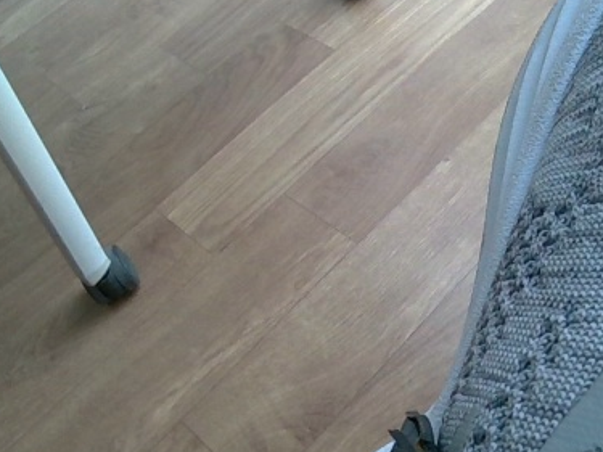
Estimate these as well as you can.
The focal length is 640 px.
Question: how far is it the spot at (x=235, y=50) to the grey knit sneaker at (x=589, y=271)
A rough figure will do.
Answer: 88 centimeters

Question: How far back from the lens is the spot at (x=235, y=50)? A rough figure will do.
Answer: 91 centimeters

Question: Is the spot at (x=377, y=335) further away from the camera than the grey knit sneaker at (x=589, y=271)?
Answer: Yes

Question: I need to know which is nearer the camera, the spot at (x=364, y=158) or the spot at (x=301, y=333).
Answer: The spot at (x=301, y=333)

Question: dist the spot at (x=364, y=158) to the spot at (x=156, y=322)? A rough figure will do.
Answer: 29 centimeters

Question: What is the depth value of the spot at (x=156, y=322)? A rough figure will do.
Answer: 69 centimeters

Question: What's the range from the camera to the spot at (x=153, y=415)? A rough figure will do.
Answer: 62 centimeters

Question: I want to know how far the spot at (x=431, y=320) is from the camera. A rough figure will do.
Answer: 61 centimeters

